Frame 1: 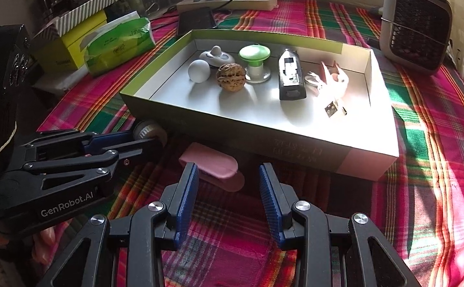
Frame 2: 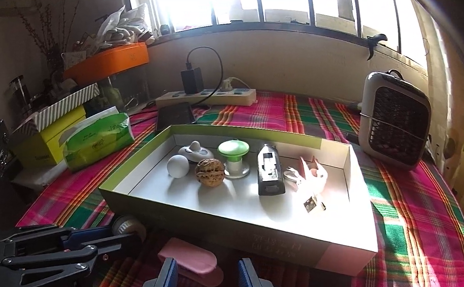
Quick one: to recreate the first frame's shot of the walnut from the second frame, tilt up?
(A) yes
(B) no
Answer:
(B)
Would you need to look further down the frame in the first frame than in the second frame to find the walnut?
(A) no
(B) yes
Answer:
(A)
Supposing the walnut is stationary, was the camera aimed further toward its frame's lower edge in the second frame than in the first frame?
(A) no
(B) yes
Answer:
(A)
